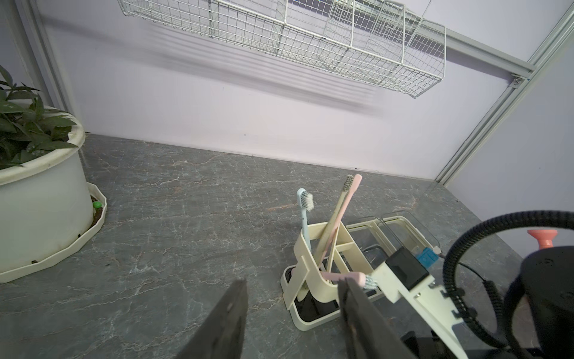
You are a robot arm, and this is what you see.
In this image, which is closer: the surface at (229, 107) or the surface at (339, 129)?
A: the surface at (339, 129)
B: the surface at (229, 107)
B
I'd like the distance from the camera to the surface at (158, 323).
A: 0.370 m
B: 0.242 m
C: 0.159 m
B
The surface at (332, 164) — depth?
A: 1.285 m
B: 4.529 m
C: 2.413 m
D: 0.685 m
D
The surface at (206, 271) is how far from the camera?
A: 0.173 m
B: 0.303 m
B
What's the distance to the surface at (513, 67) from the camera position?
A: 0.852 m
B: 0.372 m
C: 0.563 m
C
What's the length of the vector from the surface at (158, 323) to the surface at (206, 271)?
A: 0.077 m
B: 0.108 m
A
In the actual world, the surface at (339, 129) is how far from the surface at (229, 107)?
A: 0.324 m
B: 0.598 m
A
